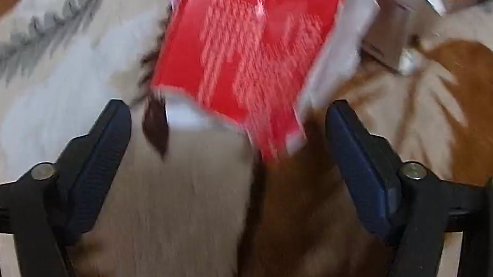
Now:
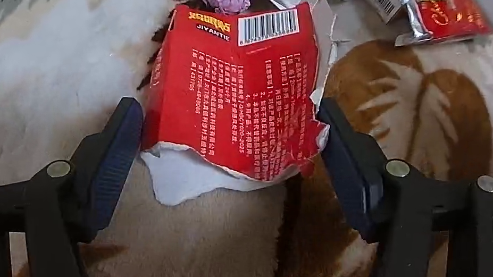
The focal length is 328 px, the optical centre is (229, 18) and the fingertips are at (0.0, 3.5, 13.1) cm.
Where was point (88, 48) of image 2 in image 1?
[88, 82]
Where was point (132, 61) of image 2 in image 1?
[121, 87]
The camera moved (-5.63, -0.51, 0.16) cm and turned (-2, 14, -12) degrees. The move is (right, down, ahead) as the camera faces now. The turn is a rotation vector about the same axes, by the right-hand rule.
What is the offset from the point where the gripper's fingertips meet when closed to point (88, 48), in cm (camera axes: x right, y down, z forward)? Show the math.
Same point in image 1: (88, 82)
Lens distortion: large, but it has little effect on this depth
Without the rotation = (88, 82) rotated by (2, -14, 12) degrees = (-30, 35)
Disparity in x = -30 - 88 = -118 px
Pixels from centre = -30 - 229 = -259 px
Depth = (focal length * move right - pixels from centre * move ahead) / disparity = (328 * (-5.63) - (-259) * 0.16) / (-118) = (-1846.64 - (-41.44)) / (-118) = -1805.2 / (-118) = 15.3 cm
Right of the camera ≈ -7.1 cm
Down from the camera ≈ 1.5 cm
From the fingertips = (right, down, depth) - fingertips = (-7.1, 1.5, 15.3) - (0.0, 3.5, 13.1) = (-7.1, -2.0, 2.2) cm
Between the fingers? no
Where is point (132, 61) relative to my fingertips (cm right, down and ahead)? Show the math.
Same point in image 1: (121, 87)
Lens distortion: small
Without the rotation = (121, 87) rotated by (2, -14, 12) degrees = (11, 47)
Disparity in x = 11 - 132 = -121 px
Pixels from centre = 11 - 229 = -218 px
Depth = (focal length * move right - pixels from centre * move ahead) / disparity = (328 * (-5.63) - (-218) * 0.16) / (-121) = (-1846.64 - (-34.88)) / (-121) = -1811.76 / (-121) = 15.0 cm
Right of the camera ≈ -4.6 cm
Down from the camera ≈ 2.0 cm
From the fingertips = (right, down, depth) - fingertips = (-4.6, 2.0, 15.0) - (0.0, 3.5, 13.1) = (-4.6, -1.5, 1.9) cm
Between the fingers? no
